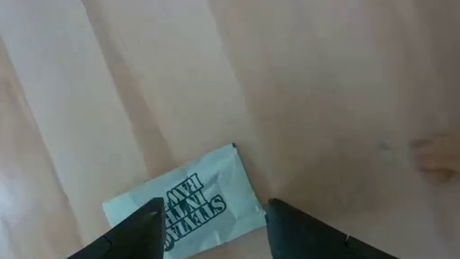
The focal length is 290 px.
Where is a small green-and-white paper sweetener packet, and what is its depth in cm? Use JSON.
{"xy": [214, 211], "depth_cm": 10.9}
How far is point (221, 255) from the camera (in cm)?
11.4
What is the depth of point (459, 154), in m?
0.086
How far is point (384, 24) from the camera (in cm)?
8.7
